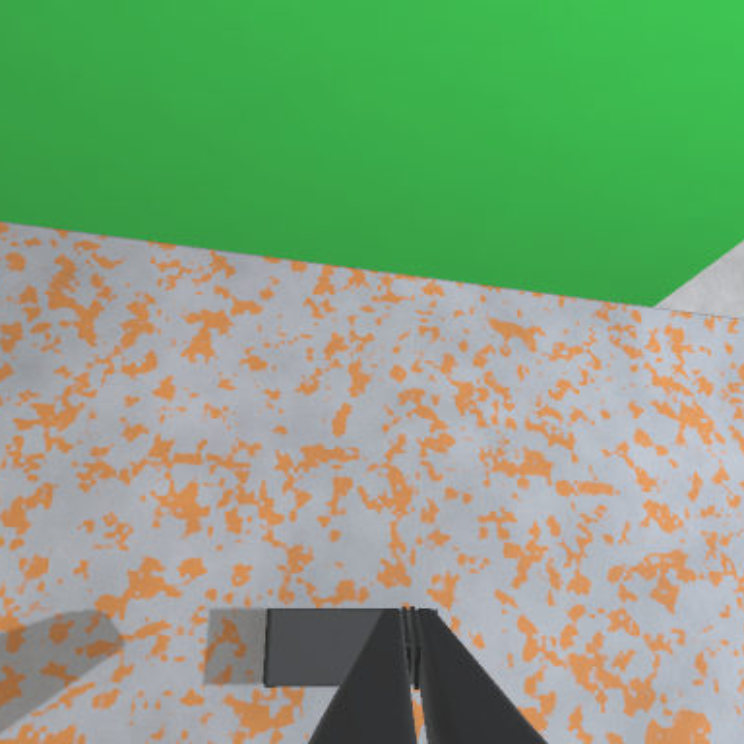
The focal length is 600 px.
As the gripper's camera sees it, which way, up or down, to aim at the box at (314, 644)?
Down.
Is the box on the left or right of the gripper as seen in the photo?
Left.
Vertically, in the tool's frame, how far is it from the tool tip's line to the point at (403, 351)?
5.6 cm up.
Determine the lateral and vertical displacement of the end effector required to align it with the point at (735, 684) in the end effector's frame.
14.9 cm right and 8.2 cm down.
Depth estimate for the box, please.
21.7 cm.
What is the lateral distance, with direction, from the gripper tips to the point at (374, 442)?
0.6 cm left.
Which vertical way does the arm shift, in its camera's picture, to aim straight at the point at (374, 442)?
Up.
